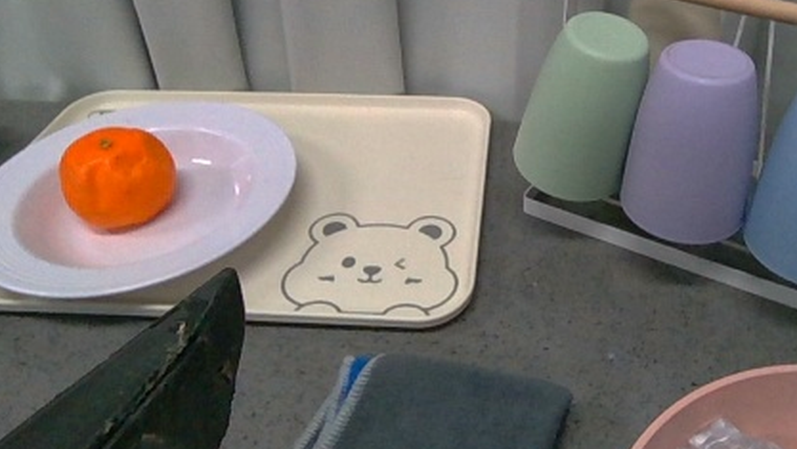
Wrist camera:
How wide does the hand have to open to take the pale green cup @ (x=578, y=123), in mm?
68mm
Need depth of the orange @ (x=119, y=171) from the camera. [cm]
52cm
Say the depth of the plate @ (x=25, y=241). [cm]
51cm
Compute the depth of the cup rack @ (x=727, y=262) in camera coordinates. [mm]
498mm
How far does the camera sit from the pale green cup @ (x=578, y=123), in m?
0.47m
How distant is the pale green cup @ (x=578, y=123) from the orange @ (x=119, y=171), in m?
0.32m
